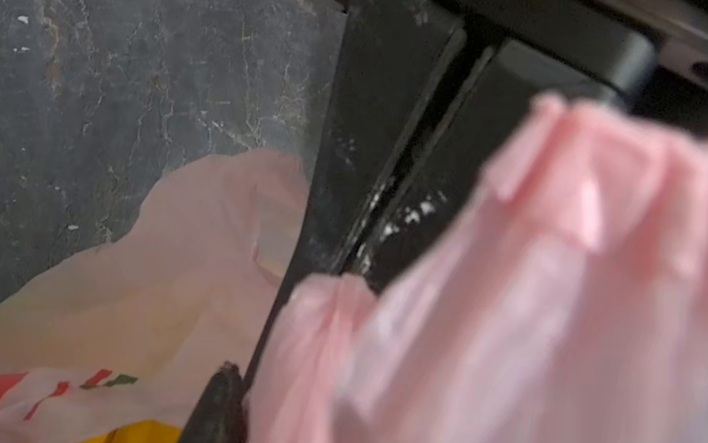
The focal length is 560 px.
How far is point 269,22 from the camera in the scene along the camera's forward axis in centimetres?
59.3

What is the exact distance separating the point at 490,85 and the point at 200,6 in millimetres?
550

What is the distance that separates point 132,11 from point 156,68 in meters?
0.083

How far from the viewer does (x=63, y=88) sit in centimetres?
43.1

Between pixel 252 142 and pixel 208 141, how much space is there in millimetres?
40

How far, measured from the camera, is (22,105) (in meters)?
0.406

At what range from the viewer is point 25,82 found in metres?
0.418

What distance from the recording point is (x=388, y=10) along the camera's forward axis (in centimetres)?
8.3

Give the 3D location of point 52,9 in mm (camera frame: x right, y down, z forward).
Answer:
(-283, -183, 473)

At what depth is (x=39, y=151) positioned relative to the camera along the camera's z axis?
0.393 meters

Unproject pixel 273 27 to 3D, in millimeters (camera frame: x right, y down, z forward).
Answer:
(-91, -202, 589)

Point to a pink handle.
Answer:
[542, 347]

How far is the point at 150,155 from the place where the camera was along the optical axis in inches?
16.99

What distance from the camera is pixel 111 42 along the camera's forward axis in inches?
18.91
